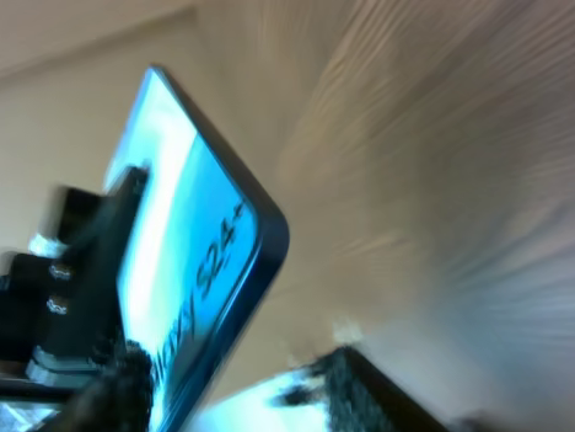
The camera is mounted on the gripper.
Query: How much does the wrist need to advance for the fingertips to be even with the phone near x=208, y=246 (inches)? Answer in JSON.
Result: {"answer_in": 0.5}
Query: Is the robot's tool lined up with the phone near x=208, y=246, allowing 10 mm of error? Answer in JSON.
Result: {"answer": false}
